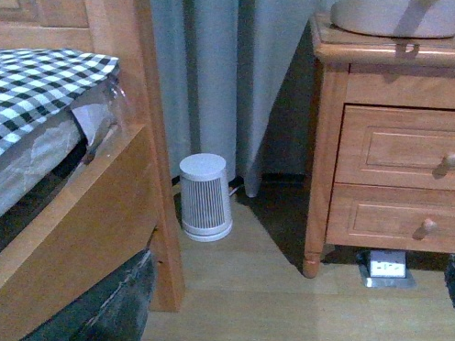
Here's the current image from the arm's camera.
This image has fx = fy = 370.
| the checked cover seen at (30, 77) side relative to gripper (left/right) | left |
